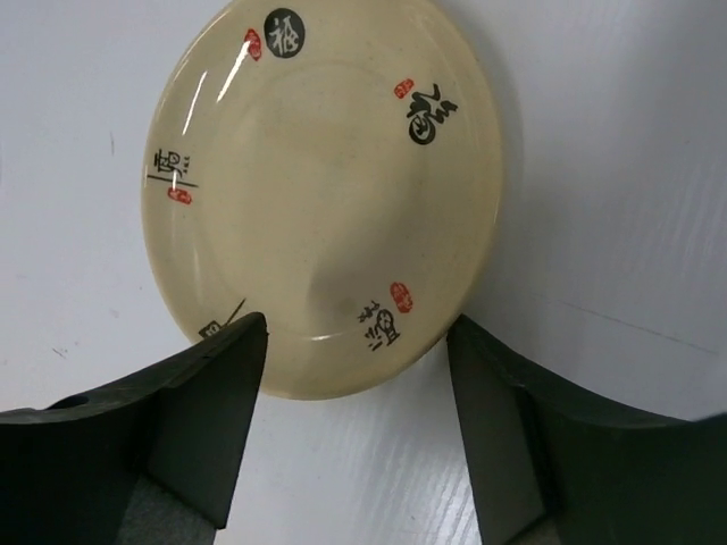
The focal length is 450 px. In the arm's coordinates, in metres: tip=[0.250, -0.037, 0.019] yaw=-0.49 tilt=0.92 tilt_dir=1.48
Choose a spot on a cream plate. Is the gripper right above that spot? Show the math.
Cream plate: pixel (324, 158)
Spot straight below the gripper: (362, 324)
Offset right in the picture ≈ -0.016 m
Offset up in the picture ≈ 0.057 m
Picture right, in the arm's axes = (cos(yaw), sin(yaw)) = (cos(-0.49), sin(-0.49)) = (0.882, -0.471)
Picture up, in the arm's axes = (-sin(yaw), cos(yaw)) = (0.471, 0.882)
Move = offset right × picture right + offset up × picture up = -0.016 × (0.882, -0.471) + 0.057 × (0.471, 0.882) = (0.013, 0.058) m
Goal = tip + move = (0.250, -0.037) + (0.013, 0.058) = (0.263, 0.021) m
Distance to move = √(0.013² + 0.058²) = 0.059 m
Lined up (within 0.02 m)? 0.059 ≥ 0.02, so no
